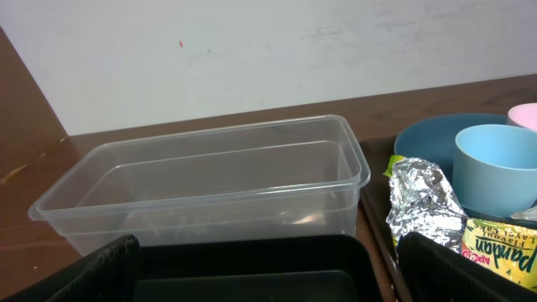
* **sideways move to the light blue cup at (498, 190):** 0.196 metres to the right.
* **fingertip distance (the silver-yellow wrapper at (425, 213)):** 0.207 metres.
* **gripper lateral delta to the pinkish-white cup at (523, 112):** 0.267 metres to the right.
* **required lateral move for the yellow wrapper at (498, 243):** Right.
